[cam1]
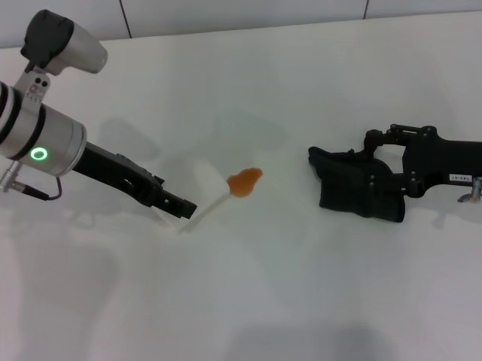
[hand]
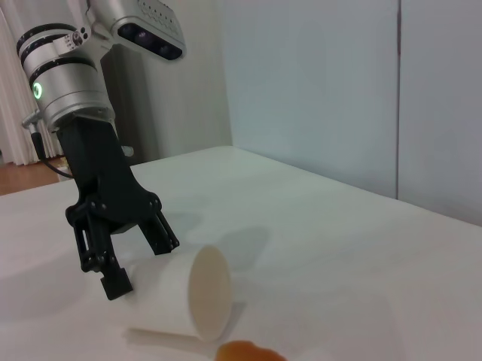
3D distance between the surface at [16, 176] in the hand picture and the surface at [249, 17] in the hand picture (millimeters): 2756
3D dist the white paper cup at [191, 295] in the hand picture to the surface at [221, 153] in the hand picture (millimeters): 570
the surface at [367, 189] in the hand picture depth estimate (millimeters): 619
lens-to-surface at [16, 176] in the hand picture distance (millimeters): 3027
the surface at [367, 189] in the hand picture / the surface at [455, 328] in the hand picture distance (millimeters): 297
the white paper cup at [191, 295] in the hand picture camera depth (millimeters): 321
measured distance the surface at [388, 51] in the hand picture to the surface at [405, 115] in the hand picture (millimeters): 76
